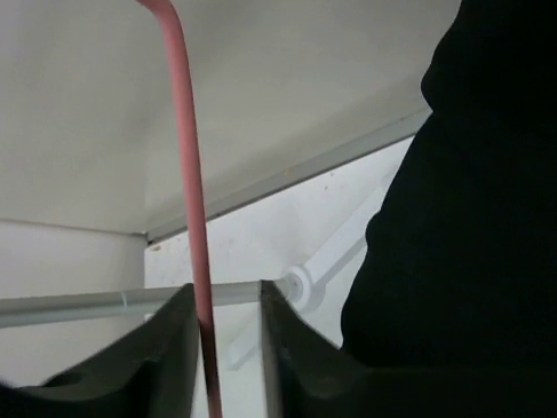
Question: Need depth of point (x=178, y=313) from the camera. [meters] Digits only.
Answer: 0.111

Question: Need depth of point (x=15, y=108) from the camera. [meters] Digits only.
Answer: 0.428

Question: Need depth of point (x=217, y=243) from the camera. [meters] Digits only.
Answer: 0.725

